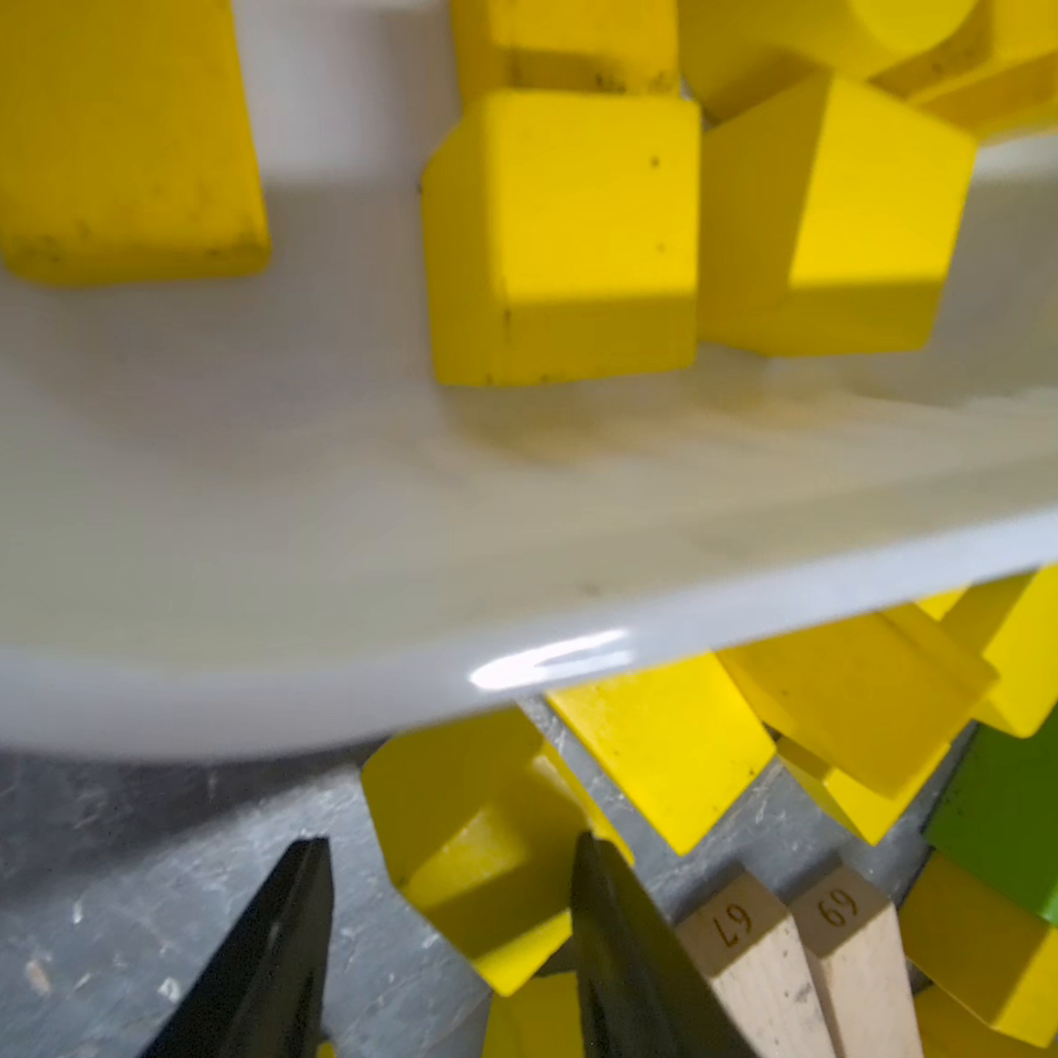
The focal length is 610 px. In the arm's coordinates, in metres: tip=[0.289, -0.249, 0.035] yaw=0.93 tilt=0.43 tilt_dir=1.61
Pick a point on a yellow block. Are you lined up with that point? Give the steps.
Yellow block: at (468, 806)
Where the gripper would land: (443, 877)
Error right in the picture ≈ 0.000 m
Error up in the picture ≈ 0.016 m
Picture right, in the arm's axes = (cos(yaw), sin(yaw)) = (cos(0.93), sin(0.93)) = (0.598, 0.802)
Picture up, in the arm's axes = (-sin(yaw), cos(yaw)) = (-0.802, 0.598)
Move = error right · picture right + error up · picture up = 0.000 · (0.598, 0.802) + 0.016 · (-0.802, 0.598) = (-0.013, 0.010) m
New position = tip + move = (0.289, -0.249) + (-0.013, 0.010) = (0.276, -0.239) m
Length of the move = √((-0.013)² + 0.010²) = 0.016 m
Lined up (within 0.02 m)? 0.016 < 0.02, so yes
